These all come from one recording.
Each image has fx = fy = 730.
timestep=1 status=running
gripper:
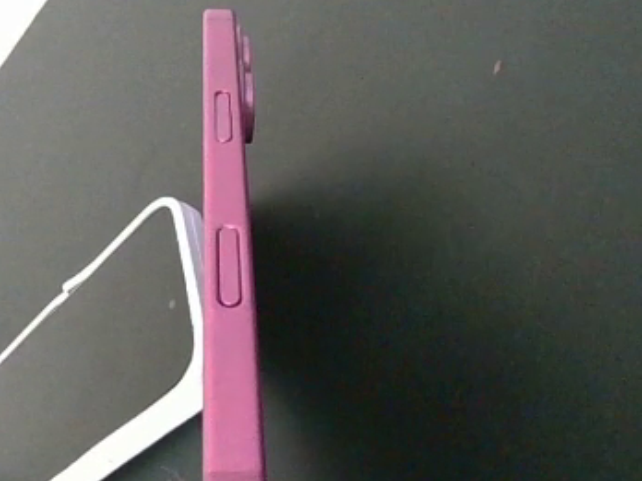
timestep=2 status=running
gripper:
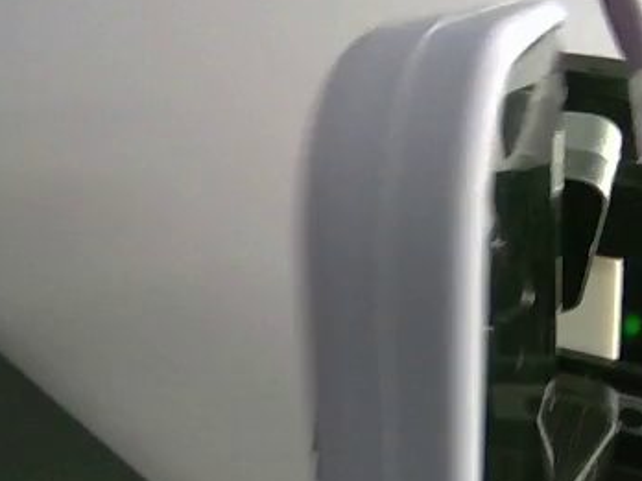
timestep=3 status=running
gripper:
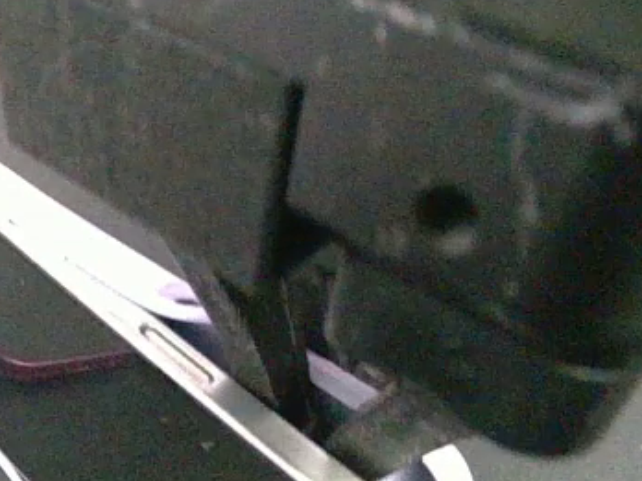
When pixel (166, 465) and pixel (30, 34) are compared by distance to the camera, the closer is pixel (30, 34).
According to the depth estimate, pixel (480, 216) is 0.034 metres from the camera.
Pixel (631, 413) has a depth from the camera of 0.184 metres.
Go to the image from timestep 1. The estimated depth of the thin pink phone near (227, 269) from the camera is 0.108 metres.
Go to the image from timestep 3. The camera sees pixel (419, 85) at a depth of 0.034 metres.
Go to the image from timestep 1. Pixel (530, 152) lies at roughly 0.159 metres from the camera.
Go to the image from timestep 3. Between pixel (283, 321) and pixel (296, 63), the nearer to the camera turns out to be pixel (296, 63).
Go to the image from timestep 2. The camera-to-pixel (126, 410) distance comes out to 0.741 metres.
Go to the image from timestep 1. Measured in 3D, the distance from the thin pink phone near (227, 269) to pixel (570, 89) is 0.089 metres.
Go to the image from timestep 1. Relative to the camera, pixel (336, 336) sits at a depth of 0.174 metres.
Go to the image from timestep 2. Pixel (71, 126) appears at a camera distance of 0.730 metres.
